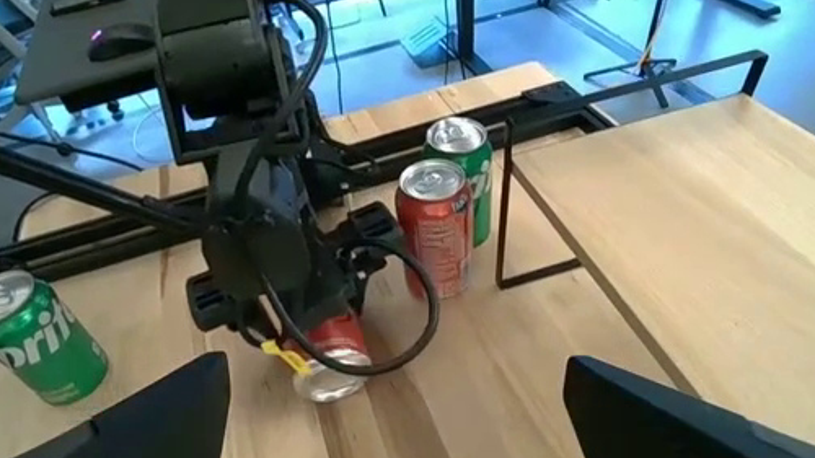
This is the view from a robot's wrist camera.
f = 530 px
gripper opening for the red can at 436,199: 0.058m
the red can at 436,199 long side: 0.107m
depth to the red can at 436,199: 0.421m
